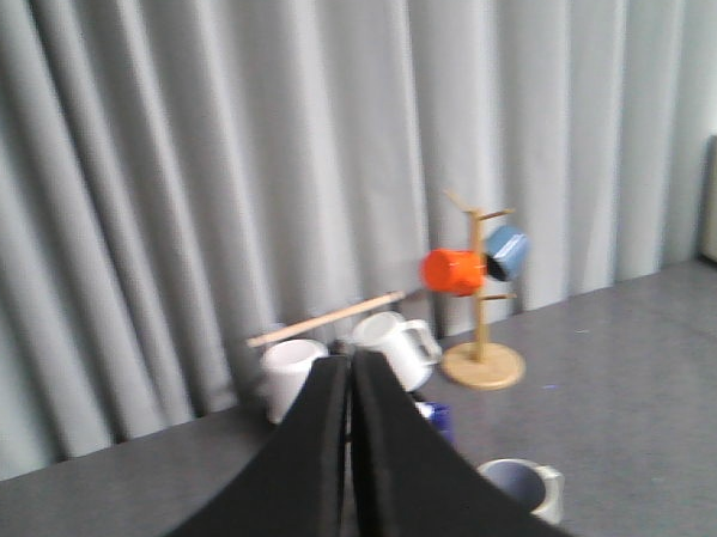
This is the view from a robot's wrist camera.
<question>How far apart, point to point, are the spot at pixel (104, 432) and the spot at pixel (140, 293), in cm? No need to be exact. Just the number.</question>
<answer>24</answer>
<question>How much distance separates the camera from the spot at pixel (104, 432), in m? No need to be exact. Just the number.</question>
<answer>0.92</answer>
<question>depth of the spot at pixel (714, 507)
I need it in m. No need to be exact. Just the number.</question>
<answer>0.70</answer>
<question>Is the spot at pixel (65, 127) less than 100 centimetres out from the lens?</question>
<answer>yes</answer>
